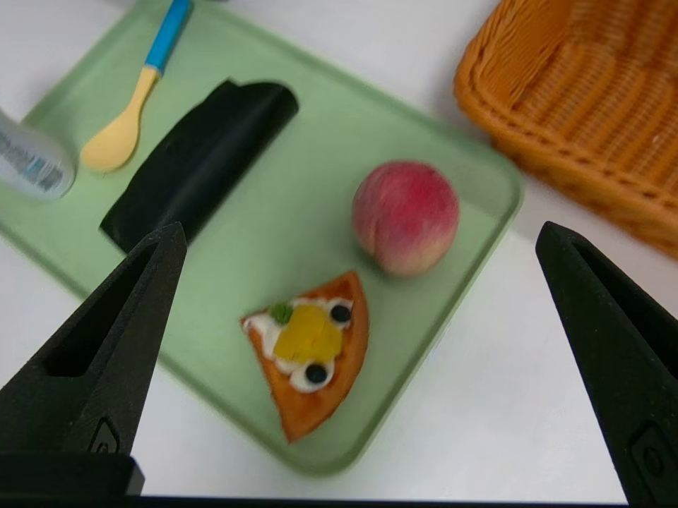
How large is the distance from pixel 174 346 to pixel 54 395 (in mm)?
273

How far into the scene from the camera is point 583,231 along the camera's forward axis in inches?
13.44

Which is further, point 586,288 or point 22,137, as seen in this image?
point 22,137

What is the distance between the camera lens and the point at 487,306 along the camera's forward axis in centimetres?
32.7

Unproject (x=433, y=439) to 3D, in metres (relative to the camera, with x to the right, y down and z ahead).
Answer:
(0.061, 0.122, 0.301)

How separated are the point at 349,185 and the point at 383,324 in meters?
0.111

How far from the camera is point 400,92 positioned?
386 mm

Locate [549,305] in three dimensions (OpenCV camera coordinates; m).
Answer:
(0.147, 0.036, 0.325)

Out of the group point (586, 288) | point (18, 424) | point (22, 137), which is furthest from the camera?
point (22, 137)

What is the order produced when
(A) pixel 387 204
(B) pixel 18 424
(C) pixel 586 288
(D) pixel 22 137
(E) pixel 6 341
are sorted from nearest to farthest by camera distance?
(B) pixel 18 424, (C) pixel 586 288, (A) pixel 387 204, (D) pixel 22 137, (E) pixel 6 341

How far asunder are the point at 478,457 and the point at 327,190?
0.704 feet

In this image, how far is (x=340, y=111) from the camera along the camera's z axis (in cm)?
37.8

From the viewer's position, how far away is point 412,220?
0.276 m

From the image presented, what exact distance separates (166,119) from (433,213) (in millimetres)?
247

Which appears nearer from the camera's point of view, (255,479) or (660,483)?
(660,483)

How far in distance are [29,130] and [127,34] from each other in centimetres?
15.4

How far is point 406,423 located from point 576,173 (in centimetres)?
18.6

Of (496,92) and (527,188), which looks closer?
(496,92)

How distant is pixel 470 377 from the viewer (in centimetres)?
31.2

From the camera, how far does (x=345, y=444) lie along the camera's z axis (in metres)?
0.300

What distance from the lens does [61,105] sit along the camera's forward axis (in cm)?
39.5

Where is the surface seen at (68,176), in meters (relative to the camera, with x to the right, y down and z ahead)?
(-0.219, -0.063, 0.360)

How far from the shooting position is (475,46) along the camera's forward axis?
289mm
